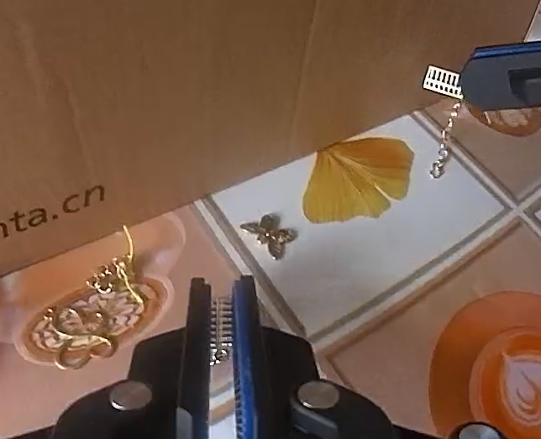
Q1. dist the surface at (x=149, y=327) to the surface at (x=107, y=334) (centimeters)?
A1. 1.1 centimeters.

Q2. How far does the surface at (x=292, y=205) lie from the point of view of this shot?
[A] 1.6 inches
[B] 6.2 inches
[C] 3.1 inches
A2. [B] 6.2 inches

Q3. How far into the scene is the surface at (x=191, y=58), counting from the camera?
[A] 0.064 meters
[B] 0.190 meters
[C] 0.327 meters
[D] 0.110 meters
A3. [D] 0.110 meters

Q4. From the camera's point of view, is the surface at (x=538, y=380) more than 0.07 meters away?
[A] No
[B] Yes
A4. [B] Yes

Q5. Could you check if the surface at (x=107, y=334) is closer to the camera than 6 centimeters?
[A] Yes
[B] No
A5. [B] No

